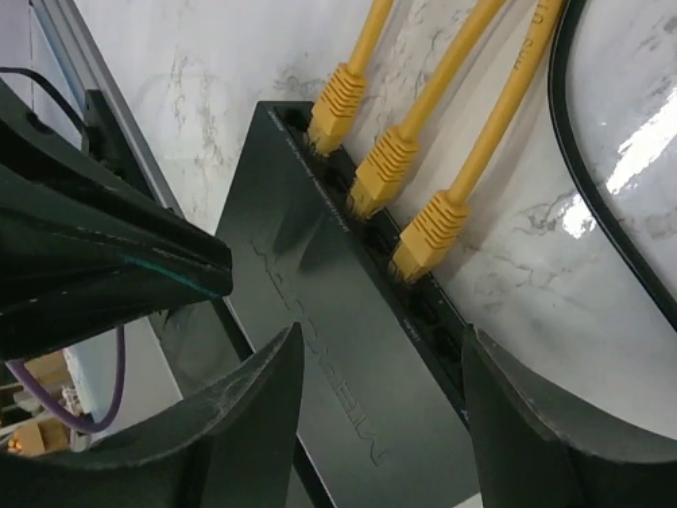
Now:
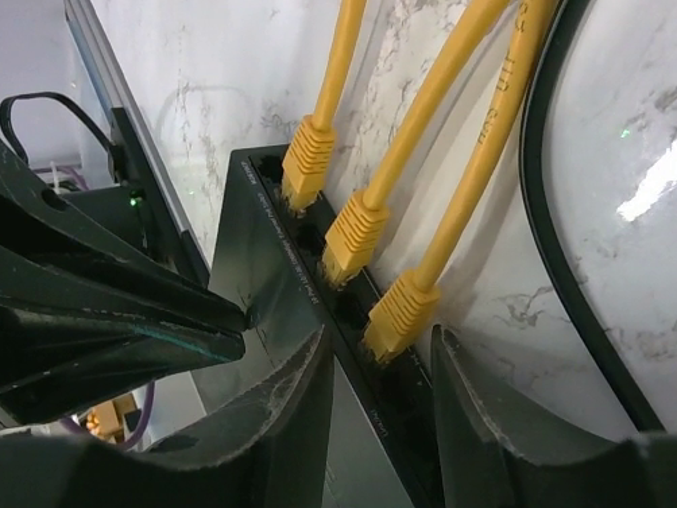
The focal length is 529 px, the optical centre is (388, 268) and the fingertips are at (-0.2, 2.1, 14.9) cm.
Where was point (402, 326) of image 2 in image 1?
[435, 239]
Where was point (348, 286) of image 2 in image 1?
[372, 220]
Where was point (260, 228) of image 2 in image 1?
[283, 174]
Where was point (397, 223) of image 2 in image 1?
[421, 159]
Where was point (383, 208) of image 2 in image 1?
[415, 140]
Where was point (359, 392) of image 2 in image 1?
[391, 304]
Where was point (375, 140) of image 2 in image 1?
[401, 88]
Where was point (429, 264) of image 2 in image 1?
[463, 180]
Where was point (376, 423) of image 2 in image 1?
[409, 330]
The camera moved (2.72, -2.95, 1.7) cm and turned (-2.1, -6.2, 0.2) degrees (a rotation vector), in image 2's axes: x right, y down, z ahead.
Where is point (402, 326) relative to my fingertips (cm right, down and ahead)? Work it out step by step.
In image 1: (435, 239)
Lens distortion: small
Corrected for the turn = (435, 239) rotated by (2.1, 6.2, -0.2) degrees = (494, 219)
Disparity in y = 219 - 326 = -107 px
Pixels from centre = 219 - 268 = -49 px
Depth = (focal length * move down - pixels from centre * move ahead) / disparity = (529 * (-2.95) - (-49) * 1.7) / (-107) = (-1560.55 - (-83.3)) / (-107) = -1477.25 / (-107) = 13.8 cm
Right of the camera = (x - centre x) * depth / focal length = (402 - 388) * 13.8 / 529 = 0.4 cm
Down from the camera = (y - centre y) * depth / focal length = (326 - 268) * 13.8 / 529 = 1.5 cm
Offset = (right, down, depth) - fingertips = (0.4, 1.5, 13.8) - (-0.2, 2.1, 14.9) = (0.6, -0.6, -1.1) cm
Is that point where the fingertips would close? maybe
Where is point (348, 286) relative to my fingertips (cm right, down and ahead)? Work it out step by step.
In image 1: (372, 220)
Lens distortion: small
Corrected for the turn = (372, 220) rotated by (2.1, 6.2, -0.2) degrees = (429, 200)
Disparity in y = 200 - 286 = -86 px
Pixels from centre = 200 - 268 = -68 px
Depth = (focal length * move down - pixels from centre * move ahead) / disparity = (529 * (-2.95) - (-68) * 1.7) / (-86) = (-1560.55 - (-115.6)) / (-86) = -1444.95 / (-86) = 16.8 cm
Right of the camera = (x - centre x) * depth / focal length = (348 - 388) * 16.8 / 529 = -1.3 cm
Down from the camera = (y - centre y) * depth / focal length = (286 - 268) * 16.8 / 529 = 0.6 cm
Offset = (right, down, depth) - fingertips = (-1.3, 0.6, 16.8) - (-0.2, 2.1, 14.9) = (-1.1, -1.5, 1.9) cm
Is that point where the fingertips would close? no
